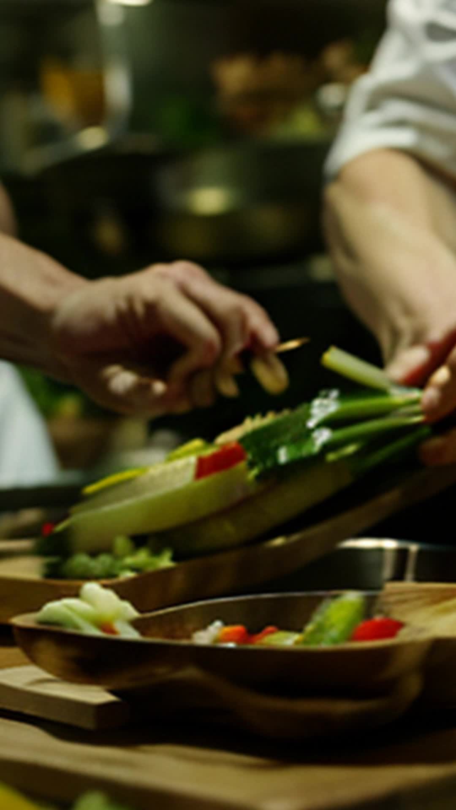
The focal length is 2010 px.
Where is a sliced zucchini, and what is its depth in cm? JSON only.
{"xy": [150, 511], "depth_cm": 171.2}
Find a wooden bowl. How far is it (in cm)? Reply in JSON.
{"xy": [226, 660], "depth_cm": 125.2}
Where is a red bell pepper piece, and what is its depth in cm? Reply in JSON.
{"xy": [376, 629], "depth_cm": 134.2}
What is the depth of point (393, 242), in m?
2.173
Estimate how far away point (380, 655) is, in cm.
124.1
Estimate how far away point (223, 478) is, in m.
1.704
